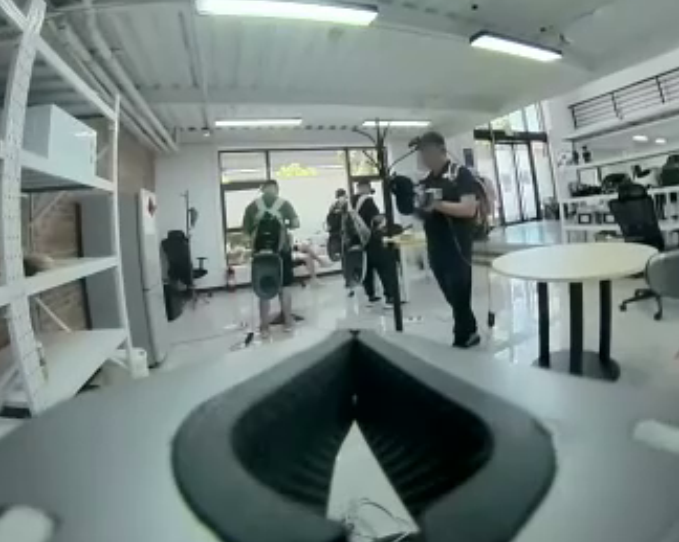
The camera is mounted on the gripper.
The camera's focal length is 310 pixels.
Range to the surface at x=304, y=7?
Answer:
Roughly 1.454 m
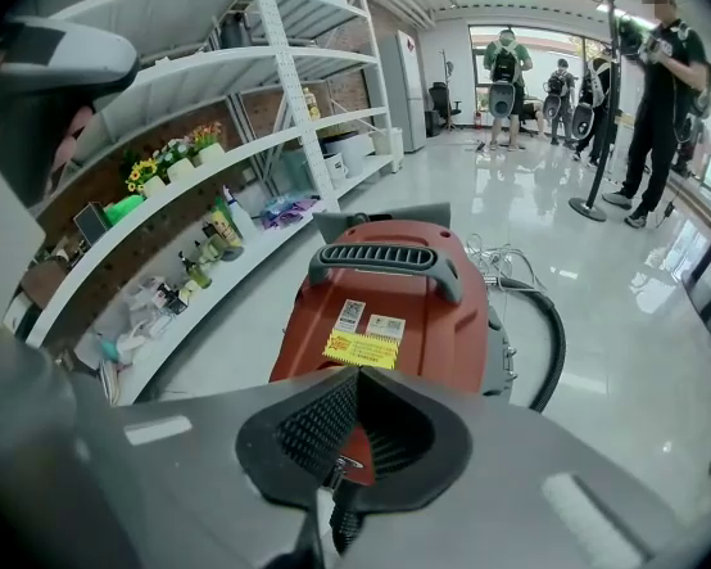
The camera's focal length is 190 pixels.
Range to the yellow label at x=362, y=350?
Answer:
Roughly 0.146 m
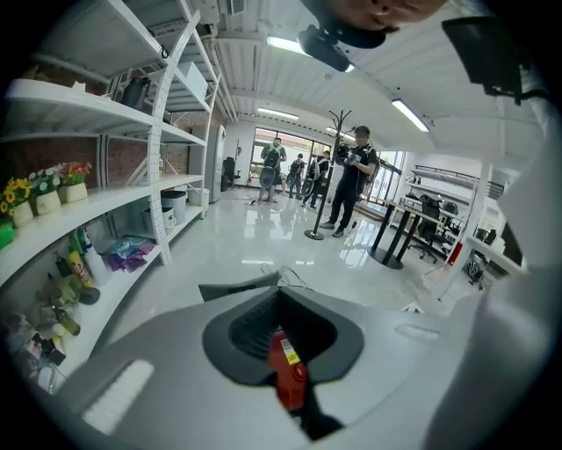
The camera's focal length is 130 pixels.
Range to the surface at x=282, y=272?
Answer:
Roughly 1.013 m
